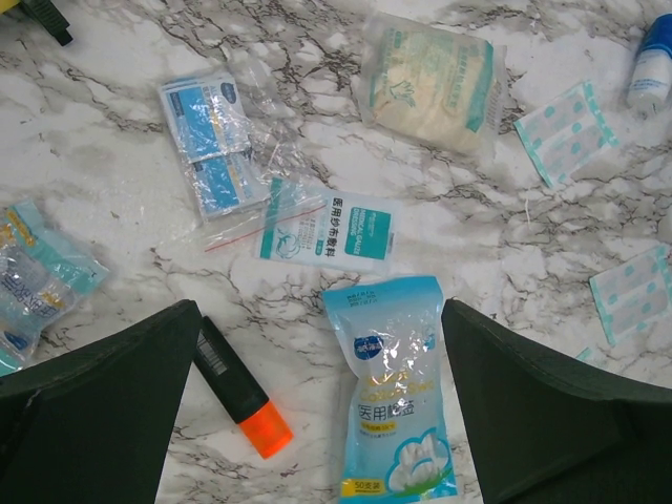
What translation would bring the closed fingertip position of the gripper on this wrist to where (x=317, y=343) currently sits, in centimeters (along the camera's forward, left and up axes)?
(15.6, 1.0, -4.5)

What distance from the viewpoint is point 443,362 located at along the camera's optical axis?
32.9 centimetres

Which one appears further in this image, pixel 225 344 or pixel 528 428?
pixel 225 344

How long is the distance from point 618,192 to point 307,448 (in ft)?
1.153

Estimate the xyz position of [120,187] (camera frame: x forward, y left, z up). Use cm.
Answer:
(27.6, 14.8, 4.7)

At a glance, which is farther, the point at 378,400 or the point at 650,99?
the point at 650,99

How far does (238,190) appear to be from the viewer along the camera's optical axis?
28.4cm

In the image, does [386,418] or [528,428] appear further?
[386,418]

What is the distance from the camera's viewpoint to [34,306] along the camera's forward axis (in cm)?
24.9

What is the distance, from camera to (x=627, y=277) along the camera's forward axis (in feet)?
1.223

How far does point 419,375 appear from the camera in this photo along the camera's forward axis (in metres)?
0.296

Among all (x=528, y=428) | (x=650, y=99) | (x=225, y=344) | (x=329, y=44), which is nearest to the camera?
(x=528, y=428)

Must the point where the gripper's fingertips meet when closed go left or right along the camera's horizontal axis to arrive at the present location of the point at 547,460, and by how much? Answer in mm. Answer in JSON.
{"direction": "right", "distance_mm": 46}

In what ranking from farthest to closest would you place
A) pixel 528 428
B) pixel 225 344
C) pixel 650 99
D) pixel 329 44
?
pixel 650 99, pixel 329 44, pixel 225 344, pixel 528 428

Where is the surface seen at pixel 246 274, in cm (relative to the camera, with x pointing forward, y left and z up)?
(29.4, 6.7, -1.2)

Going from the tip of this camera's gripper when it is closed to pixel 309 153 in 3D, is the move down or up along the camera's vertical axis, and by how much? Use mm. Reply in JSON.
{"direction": "up", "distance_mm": 96}

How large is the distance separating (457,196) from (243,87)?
0.185m

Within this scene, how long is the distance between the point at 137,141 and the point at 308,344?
0.186 m

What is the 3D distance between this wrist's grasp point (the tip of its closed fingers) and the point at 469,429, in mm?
62

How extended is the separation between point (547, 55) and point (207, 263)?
337 millimetres

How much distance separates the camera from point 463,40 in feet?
1.025

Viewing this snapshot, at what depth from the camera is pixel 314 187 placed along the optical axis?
30.3cm

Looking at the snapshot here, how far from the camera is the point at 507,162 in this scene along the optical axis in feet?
1.135

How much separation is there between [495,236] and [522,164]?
0.068m

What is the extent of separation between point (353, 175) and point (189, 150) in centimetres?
11.8

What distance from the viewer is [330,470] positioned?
0.306 m

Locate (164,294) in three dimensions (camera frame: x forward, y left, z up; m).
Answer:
(0.281, 0.120, -0.026)
